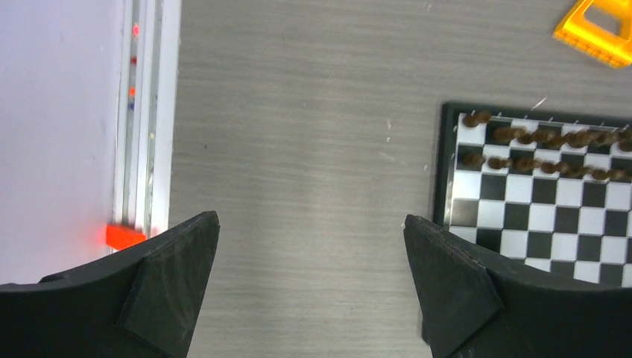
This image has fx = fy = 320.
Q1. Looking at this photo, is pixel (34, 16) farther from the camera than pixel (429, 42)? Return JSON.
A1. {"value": false}

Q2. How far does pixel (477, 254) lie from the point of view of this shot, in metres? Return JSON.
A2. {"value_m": 0.093}

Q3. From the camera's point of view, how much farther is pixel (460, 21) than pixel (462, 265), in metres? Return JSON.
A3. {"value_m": 0.289}

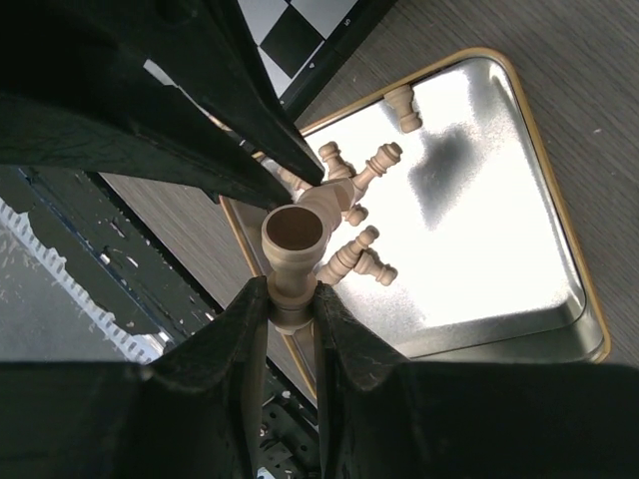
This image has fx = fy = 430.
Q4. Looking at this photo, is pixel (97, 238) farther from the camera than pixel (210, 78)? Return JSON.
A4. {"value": true}

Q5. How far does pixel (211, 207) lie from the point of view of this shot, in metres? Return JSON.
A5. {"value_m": 0.352}

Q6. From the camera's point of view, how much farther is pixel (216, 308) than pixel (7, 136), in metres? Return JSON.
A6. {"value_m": 0.301}

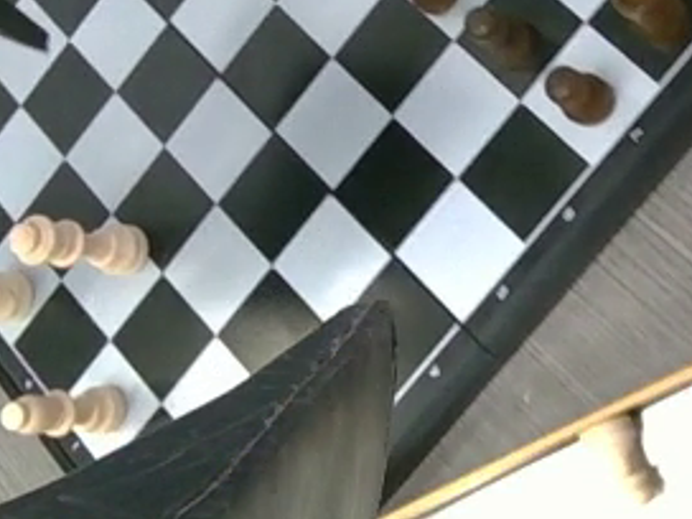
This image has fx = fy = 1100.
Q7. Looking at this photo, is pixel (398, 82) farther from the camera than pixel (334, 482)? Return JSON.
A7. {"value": true}

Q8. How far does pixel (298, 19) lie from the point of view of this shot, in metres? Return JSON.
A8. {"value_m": 0.384}

